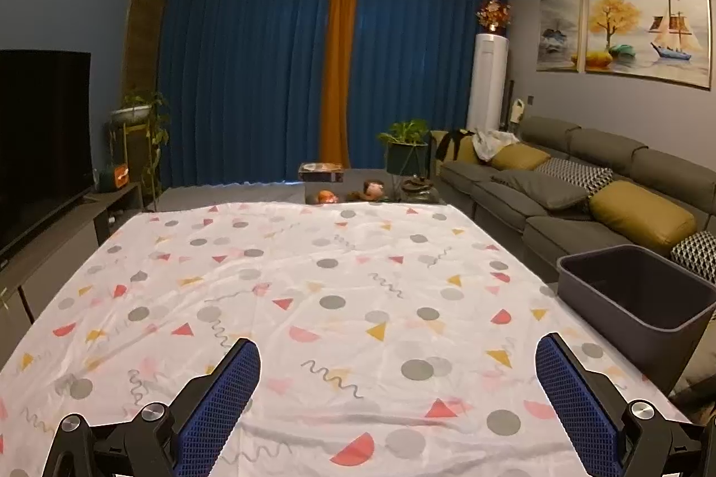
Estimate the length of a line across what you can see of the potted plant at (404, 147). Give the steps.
Actual size ≈ 18.8 cm
Edge pixels: (386, 147), (428, 147)
Apparent size = 428 − 386 = 42 px
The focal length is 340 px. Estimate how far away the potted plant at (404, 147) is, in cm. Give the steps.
Distance from the camera = focal length × actual size / apparent size = 340 × 18.8 / 42 = 152.2 cm
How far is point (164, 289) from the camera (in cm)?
38.0
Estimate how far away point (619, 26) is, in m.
1.732
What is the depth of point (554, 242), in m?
1.476
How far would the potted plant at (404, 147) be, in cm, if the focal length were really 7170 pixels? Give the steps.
Distance from the camera = focal length × actual size / apparent size = 7170 × 18.8 / 42 = 3209.4 cm
